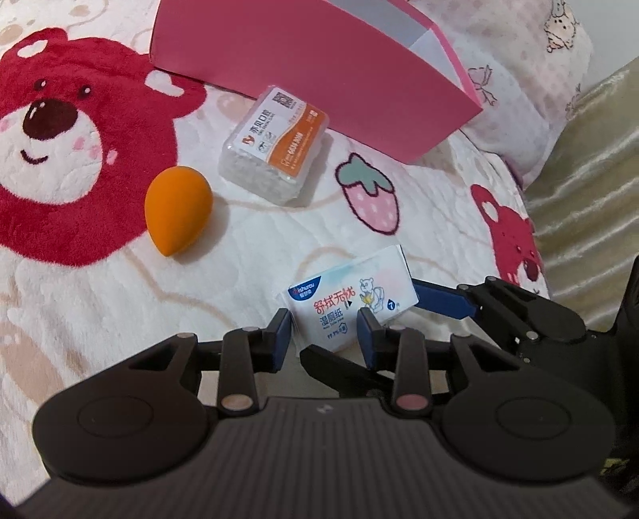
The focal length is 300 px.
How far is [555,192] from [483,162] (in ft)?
1.54

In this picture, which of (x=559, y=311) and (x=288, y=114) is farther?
(x=288, y=114)

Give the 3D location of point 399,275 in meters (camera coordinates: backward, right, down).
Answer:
(-0.181, 0.047, 0.018)

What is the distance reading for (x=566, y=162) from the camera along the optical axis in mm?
607

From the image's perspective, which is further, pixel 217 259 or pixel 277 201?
pixel 277 201

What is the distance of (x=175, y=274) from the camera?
0.491 feet

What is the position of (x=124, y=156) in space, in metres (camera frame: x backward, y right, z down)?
(-0.157, -0.130, -0.059)

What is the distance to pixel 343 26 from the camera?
0.17 metres

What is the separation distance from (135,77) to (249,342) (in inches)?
9.05

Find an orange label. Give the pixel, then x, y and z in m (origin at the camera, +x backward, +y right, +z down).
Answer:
(276, 146), at (-0.189, -0.031, -0.067)

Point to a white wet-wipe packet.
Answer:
[352,298]

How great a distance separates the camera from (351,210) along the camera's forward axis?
0.24 meters

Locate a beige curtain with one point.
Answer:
(591, 168)

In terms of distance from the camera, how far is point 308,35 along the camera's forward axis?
0.17 m

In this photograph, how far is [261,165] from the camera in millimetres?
181

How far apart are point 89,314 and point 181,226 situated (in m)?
0.07

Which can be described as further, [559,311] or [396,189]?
[396,189]

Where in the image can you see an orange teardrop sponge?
[178,210]

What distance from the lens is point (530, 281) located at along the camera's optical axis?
357 millimetres

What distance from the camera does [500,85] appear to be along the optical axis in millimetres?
363

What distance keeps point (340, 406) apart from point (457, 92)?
0.25 m
